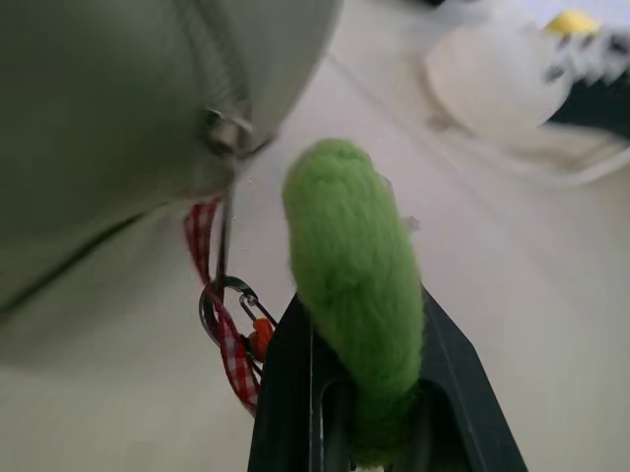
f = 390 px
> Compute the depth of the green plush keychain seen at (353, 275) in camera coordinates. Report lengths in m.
0.058 m or so.
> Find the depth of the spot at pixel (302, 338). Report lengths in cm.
6.5 cm.
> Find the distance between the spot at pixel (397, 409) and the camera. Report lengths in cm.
That's 6.3 cm.
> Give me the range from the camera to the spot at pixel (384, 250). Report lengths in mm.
It's roughly 60 mm from the lens.
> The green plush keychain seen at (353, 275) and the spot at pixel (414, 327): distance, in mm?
Close to 14 mm.
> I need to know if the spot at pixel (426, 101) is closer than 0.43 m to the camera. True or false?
true
